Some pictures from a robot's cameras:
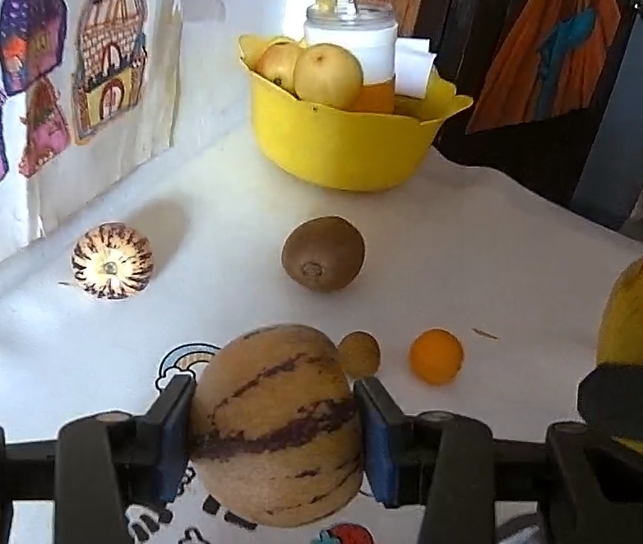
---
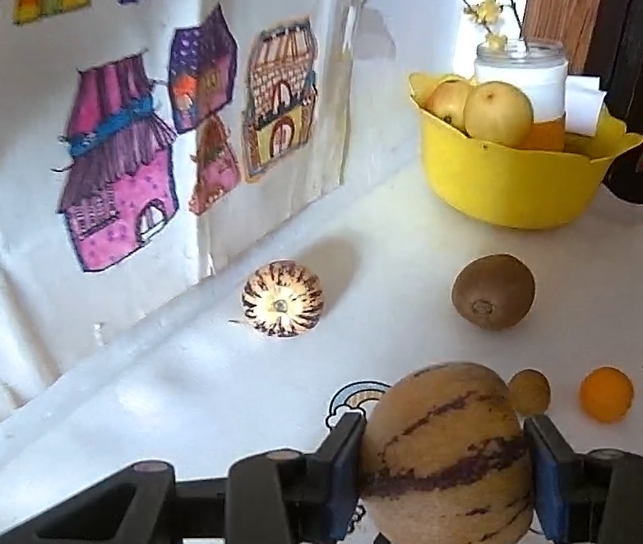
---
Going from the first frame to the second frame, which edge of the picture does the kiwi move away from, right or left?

Left.

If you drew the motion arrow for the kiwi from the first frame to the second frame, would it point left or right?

Right.

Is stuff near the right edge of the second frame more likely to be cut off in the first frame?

No.

